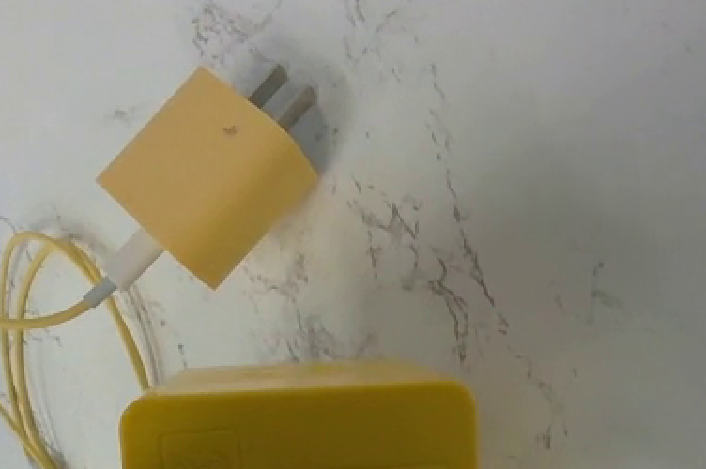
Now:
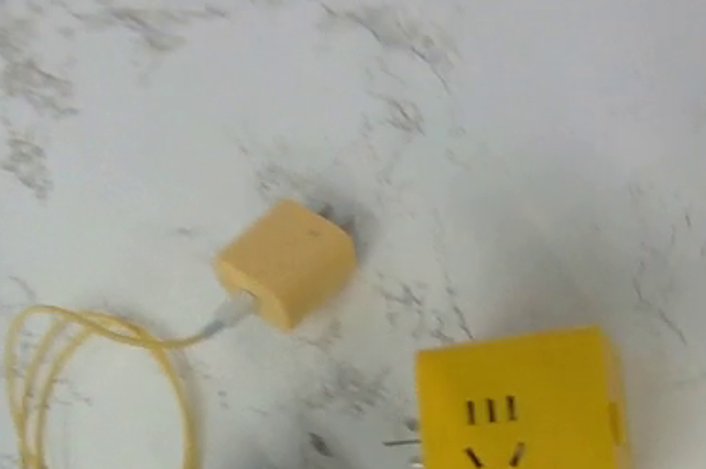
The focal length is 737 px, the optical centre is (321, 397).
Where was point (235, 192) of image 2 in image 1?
[169, 49]
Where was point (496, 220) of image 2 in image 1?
[533, 82]
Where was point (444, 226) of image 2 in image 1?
[447, 96]
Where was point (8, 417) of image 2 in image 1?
out of view
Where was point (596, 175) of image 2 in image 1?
out of view
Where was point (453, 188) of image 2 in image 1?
[462, 22]
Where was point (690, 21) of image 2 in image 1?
out of view
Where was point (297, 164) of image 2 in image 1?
out of view
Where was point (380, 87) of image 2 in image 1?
out of view
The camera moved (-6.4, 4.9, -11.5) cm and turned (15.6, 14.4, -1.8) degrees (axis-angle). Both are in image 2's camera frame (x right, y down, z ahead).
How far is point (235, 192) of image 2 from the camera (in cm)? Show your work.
Match in image 1: (169, 49)
Lens distortion: small
Corrected for the turn = (169, 49) rotated by (-15.6, -14.4, 1.8) degrees = (-8, 247)
Disparity in x = -8 - 235 = -243 px
Pixels from centre = -8 - 321 = -329 px
Depth = (focal length × move right - pixels from centre × move ahead) / disparity = (737 × (-6.4) - (-329) × (-11.5)) / (-243) = (-4716.8 - 3783.5) / (-243) = -8500.3 / (-243) = 35.0 cm
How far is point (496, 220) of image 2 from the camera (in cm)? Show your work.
Match in image 1: (533, 82)
Lens distortion: small
Corrected for the turn = (533, 82) rotated by (-15.6, -14.4, 1.8) degrees = (339, 311)
Disparity in x = 339 - 496 = -157 px
Pixels from centre = 339 - 321 = 18 px
Depth = (focal length × move right - pixels from centre × move ahead) / disparity = (737 × (-6.4) - 18 × (-11.5)) / (-157) = (-4716.8 - (-207)) / (-157) = -4509.8 / (-157) = 28.7 cm
